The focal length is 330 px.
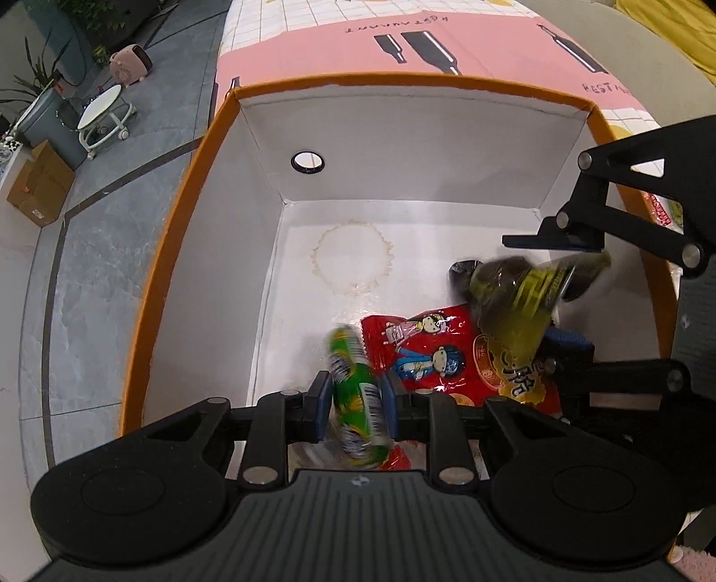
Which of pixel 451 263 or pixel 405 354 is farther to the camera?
pixel 451 263

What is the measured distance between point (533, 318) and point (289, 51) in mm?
459

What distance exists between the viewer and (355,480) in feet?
0.19

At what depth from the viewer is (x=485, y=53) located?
328mm

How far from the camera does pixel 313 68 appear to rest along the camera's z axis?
33.6 centimetres

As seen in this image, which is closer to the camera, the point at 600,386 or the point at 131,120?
the point at 600,386

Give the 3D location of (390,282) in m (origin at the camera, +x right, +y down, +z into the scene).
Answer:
(0.021, -0.012, 0.223)

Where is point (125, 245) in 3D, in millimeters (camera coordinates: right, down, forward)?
(-673, -159, 783)

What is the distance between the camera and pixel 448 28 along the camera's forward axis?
36.0cm

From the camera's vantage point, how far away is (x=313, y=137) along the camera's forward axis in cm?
19.0

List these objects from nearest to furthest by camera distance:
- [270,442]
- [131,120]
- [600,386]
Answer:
[270,442] → [600,386] → [131,120]

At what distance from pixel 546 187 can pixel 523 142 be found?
1.99 inches

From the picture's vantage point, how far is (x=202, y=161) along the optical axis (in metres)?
0.14

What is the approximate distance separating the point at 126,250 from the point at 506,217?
3.109ft

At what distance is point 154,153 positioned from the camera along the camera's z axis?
915 mm

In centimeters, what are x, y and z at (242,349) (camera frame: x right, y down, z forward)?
(-7.1, 2.9, 19.2)

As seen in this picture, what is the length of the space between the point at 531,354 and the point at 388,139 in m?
0.15

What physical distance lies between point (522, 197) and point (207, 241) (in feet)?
0.70

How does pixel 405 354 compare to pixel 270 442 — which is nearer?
pixel 270 442

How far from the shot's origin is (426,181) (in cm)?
22.1

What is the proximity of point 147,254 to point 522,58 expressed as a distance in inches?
36.36

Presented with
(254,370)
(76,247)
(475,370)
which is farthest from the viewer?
(76,247)

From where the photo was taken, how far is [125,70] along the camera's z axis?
43.61 inches
